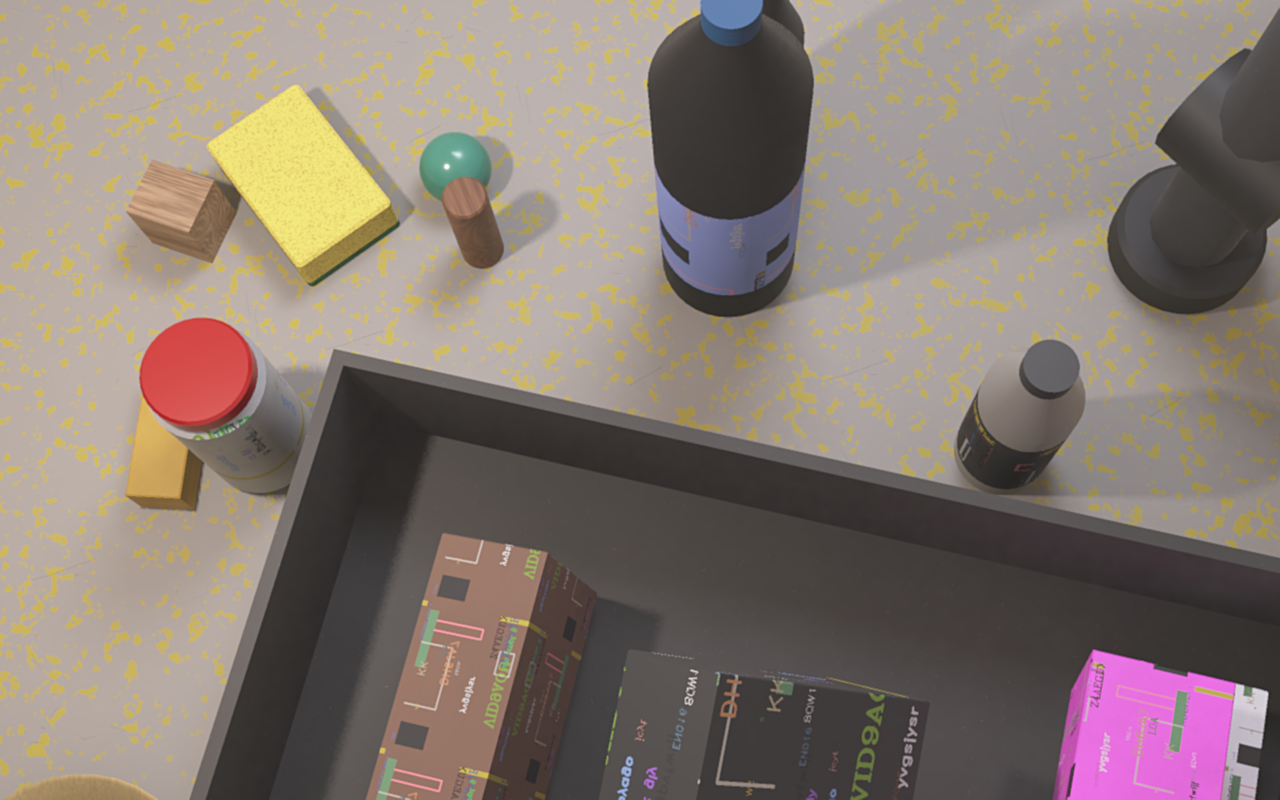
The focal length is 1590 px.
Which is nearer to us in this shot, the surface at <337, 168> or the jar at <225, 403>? jar at <225, 403>
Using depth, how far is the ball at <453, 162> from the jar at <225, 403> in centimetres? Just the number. 24.3
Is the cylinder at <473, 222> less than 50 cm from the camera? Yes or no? no
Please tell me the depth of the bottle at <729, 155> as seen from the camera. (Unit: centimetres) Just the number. 82.2
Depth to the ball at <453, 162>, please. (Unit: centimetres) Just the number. 103.6
